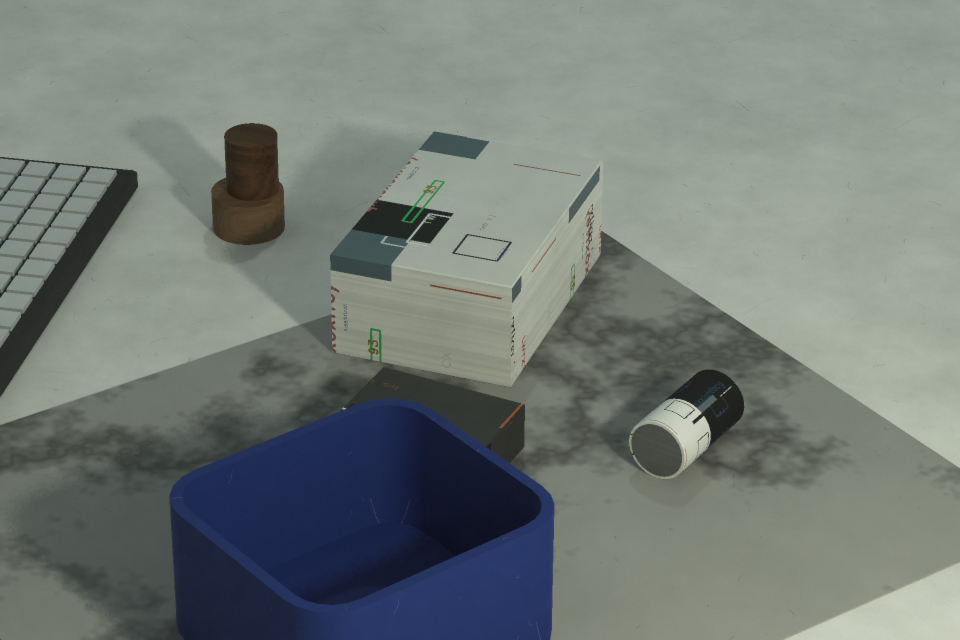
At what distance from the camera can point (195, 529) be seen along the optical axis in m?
1.316

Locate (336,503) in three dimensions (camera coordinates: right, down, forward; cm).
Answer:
(-7.0, 8.9, 141.7)

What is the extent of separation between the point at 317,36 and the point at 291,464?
0.609 meters

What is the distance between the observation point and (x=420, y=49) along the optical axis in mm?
1922

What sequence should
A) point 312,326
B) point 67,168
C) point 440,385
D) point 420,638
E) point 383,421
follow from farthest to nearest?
point 67,168
point 312,326
point 440,385
point 383,421
point 420,638

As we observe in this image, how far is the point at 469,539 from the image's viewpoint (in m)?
1.402

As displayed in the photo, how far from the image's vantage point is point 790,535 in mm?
1438

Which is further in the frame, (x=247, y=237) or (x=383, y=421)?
(x=247, y=237)

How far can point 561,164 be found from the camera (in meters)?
1.644

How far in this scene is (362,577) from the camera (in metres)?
1.400

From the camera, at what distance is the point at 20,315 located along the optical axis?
159.0cm

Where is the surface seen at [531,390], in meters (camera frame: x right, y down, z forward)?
(0.027, 0.037, 1.554)

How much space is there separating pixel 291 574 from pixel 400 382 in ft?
0.483

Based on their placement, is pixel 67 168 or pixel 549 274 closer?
pixel 549 274

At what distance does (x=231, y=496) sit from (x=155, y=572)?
2.65 inches

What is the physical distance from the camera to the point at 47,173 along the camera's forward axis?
173.1 cm

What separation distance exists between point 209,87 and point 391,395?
43.8 cm
